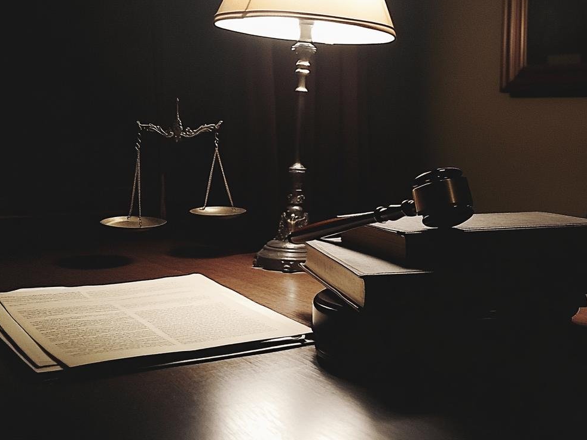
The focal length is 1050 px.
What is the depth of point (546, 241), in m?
0.847
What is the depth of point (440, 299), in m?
0.800
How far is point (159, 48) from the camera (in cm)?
166.5
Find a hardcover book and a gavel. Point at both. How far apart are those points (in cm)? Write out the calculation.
Hardcover book: at (490, 241), depth ≈ 83.0 cm
Gavel: at (425, 202), depth ≈ 82.8 cm
Difference across the image ≈ 5.9 cm
Depth difference = 83.0 - 82.8 = 0.2 cm
Distance = √(difference across the image² + depth difference²) = √(5.9² + 0.2²) = 5.9 cm
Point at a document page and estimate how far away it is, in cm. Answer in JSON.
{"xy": [143, 318], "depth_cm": 91.3}
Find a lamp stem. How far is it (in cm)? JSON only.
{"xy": [297, 171], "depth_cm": 128.1}
